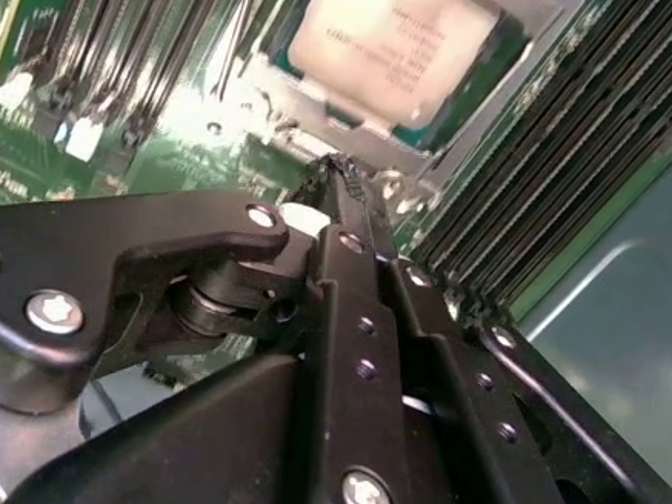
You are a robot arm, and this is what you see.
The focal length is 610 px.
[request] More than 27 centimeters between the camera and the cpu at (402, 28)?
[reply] No
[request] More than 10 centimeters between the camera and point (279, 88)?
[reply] Yes
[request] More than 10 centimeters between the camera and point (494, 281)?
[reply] Yes
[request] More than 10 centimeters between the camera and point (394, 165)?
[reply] Yes
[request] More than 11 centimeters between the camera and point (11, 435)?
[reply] No
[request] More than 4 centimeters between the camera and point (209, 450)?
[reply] Yes
